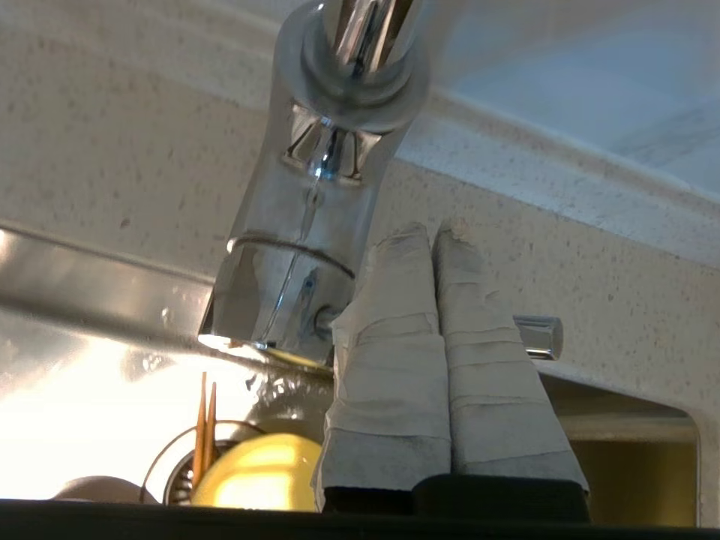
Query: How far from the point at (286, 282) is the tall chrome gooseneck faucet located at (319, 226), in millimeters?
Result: 21
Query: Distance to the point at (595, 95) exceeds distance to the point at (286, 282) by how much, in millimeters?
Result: 48
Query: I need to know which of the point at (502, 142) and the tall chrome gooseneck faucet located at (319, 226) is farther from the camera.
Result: point at (502, 142)
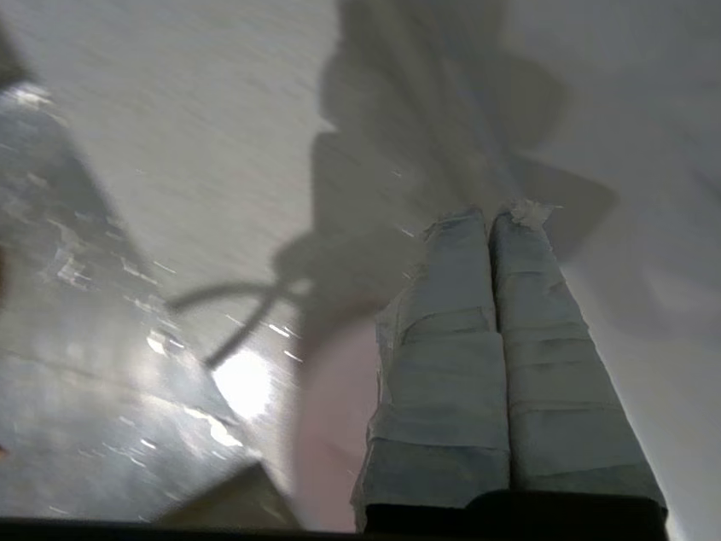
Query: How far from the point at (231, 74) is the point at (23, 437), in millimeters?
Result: 395
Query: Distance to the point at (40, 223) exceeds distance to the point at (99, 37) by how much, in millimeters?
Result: 211
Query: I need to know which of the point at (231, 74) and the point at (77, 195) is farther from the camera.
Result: point at (77, 195)
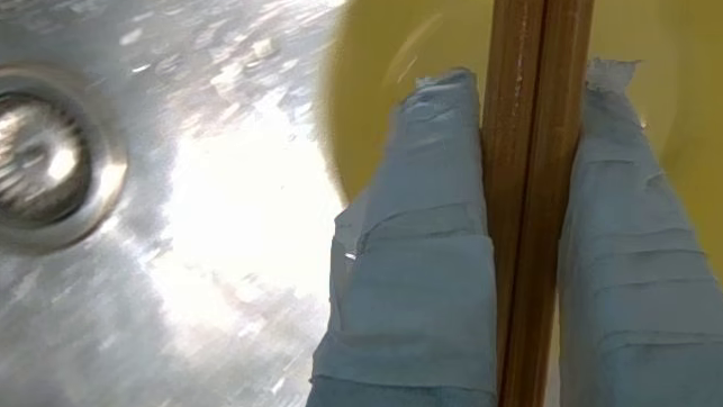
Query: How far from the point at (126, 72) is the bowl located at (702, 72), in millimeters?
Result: 358
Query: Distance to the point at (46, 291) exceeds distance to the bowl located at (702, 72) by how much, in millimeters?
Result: 292
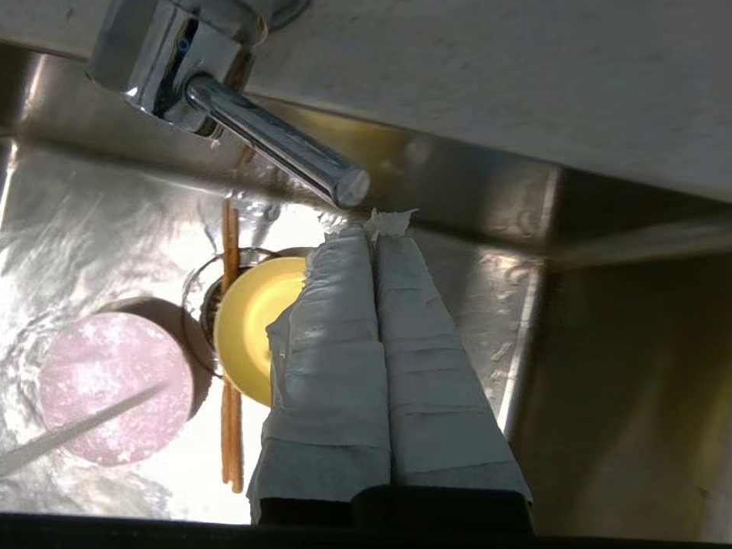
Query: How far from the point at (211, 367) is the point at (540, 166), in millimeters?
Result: 315
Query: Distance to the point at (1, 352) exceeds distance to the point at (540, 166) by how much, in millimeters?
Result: 173
